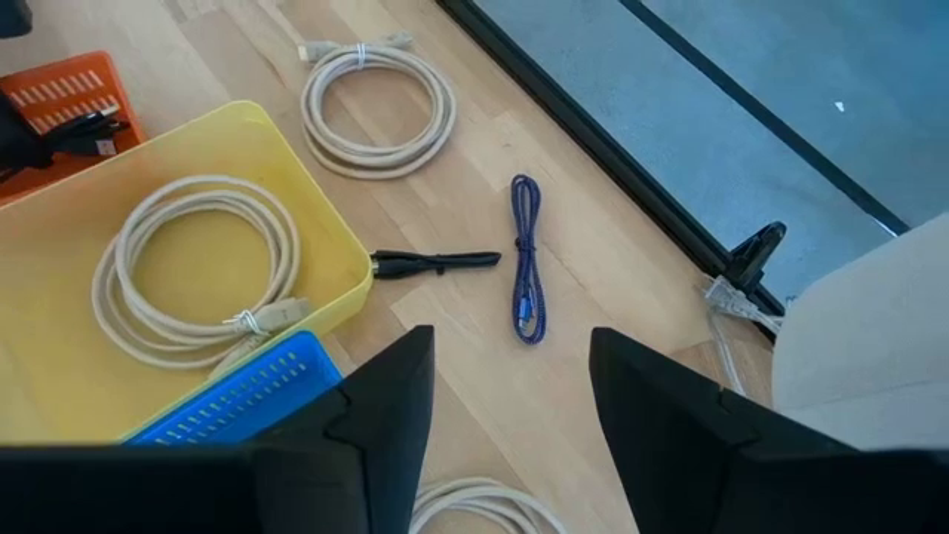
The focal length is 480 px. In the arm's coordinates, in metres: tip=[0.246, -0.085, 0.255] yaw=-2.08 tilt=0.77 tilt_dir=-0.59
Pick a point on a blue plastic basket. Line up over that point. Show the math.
Blue plastic basket: at (282, 380)
Going straight down, the gripper lands at: (456, 432)
Gap right in the image ≈ -0.124 m
Gap up in the image ≈ 0.031 m
Image right, in the arm's axes = (cos(yaw), sin(yaw)) = (cos(-2.08), sin(-2.08)) = (-0.487, -0.873)
Image up, in the arm's axes = (-sin(yaw), cos(yaw)) = (0.873, -0.487)
Move = gap right × image right + gap up × image up = -0.124 × (-0.487, -0.873) + 0.031 × (0.873, -0.487) = (0.087, 0.093) m
Goal = tip + move = (0.246, -0.085) + (0.087, 0.093) = (0.333, 0.008) m
Distance to move = √(0.087² + 0.093²) = 0.127 m
Already lined up (within 0.02 m)? 0.127 ≥ 0.02, so no
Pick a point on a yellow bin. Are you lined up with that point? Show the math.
Yellow bin: at (80, 393)
Going straight down, the gripper lands at: (456, 432)
Gap right in the image ≈ -0.270 m
Gap up in the image ≈ 0.022 m
Image right, in the arm's axes = (cos(yaw), sin(yaw)) = (cos(-2.08), sin(-2.08)) = (-0.487, -0.873)
Image up, in the arm's axes = (-sin(yaw), cos(yaw)) = (0.873, -0.487)
Move = gap right × image right + gap up × image up = -0.270 × (-0.487, -0.873) + 0.022 × (0.873, -0.487) = (0.151, 0.225) m
Goal = tip + move = (0.246, -0.085) + (0.151, 0.225) = (0.397, 0.140) m
Distance to move = √(0.151² + 0.225²) = 0.271 m
Lined up (within 0.02 m)? 0.271 ≥ 0.02, so no
